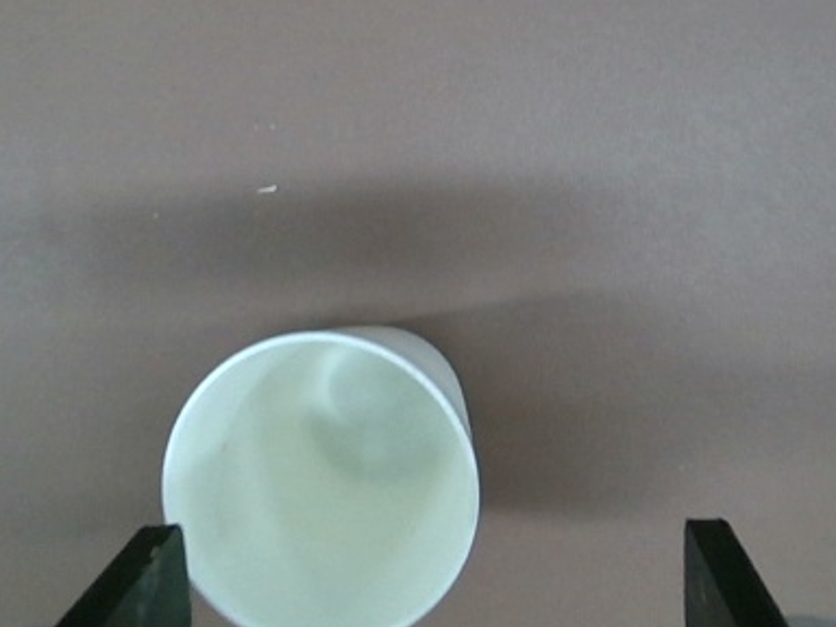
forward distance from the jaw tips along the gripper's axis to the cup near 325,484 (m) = 0.10
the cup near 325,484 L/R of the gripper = left
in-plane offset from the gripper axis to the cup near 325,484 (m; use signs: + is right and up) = [-0.04, -0.03]
